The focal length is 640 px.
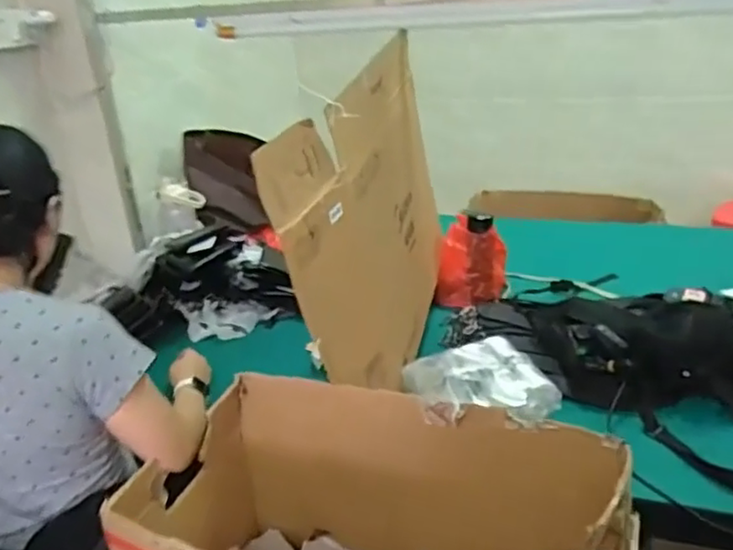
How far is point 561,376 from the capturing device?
127.1 centimetres

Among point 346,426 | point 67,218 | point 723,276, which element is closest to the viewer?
point 346,426

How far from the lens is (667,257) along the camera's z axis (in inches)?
84.39

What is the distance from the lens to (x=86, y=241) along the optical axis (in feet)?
5.838

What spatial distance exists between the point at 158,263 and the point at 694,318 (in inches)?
46.08

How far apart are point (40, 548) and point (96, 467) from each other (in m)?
0.131

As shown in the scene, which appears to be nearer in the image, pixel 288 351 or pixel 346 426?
pixel 346 426

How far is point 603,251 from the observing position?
233.7cm

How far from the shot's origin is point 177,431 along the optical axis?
1.051m

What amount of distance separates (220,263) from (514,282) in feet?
2.434

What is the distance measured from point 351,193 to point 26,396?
55.3 centimetres

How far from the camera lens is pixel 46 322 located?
0.901 metres

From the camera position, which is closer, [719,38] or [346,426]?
[346,426]

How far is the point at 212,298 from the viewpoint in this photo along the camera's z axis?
5.193 feet

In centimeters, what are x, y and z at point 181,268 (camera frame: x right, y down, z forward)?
(-42.8, -1.5, 149.0)

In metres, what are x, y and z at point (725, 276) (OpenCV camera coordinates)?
(1.082, 0.004, 1.937)

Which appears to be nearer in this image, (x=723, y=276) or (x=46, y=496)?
(x=46, y=496)

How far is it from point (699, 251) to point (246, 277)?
56.00 inches

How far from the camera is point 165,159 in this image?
1.931m

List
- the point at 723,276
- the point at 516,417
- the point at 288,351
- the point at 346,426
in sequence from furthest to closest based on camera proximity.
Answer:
the point at 723,276 → the point at 288,351 → the point at 346,426 → the point at 516,417

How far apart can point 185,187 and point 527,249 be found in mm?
1335

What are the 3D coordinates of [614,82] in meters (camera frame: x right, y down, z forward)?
(1.035, -0.804, 2.685)

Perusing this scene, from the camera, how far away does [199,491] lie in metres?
0.965
